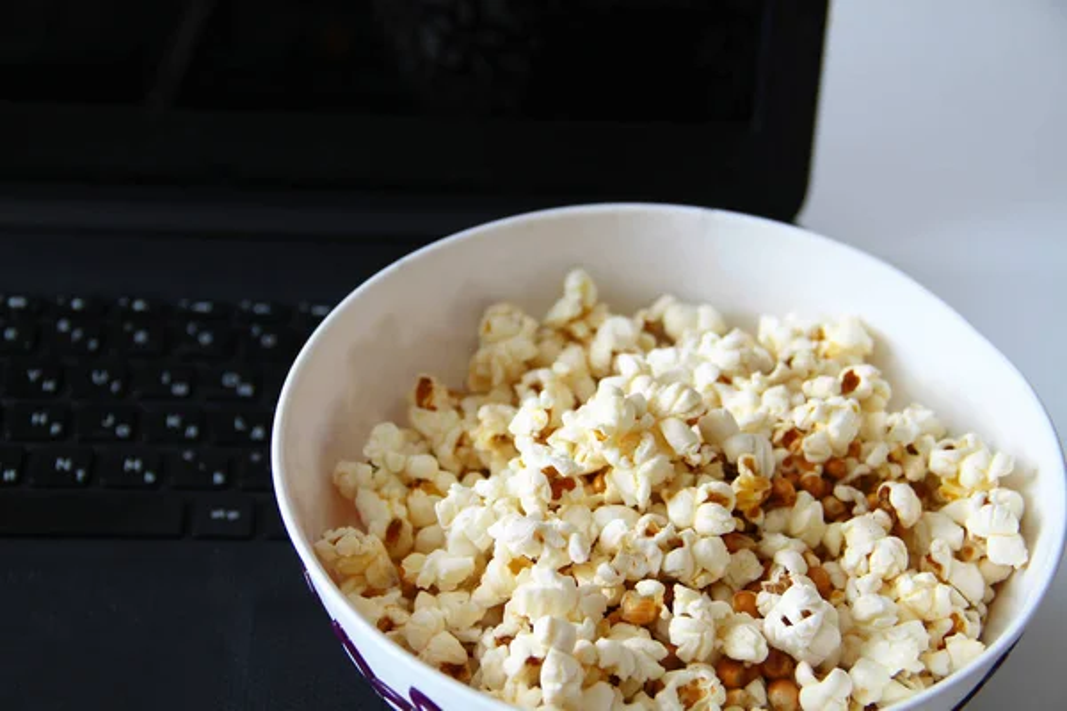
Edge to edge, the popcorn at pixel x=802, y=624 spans 22mm.
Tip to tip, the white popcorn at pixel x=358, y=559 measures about 27mm.
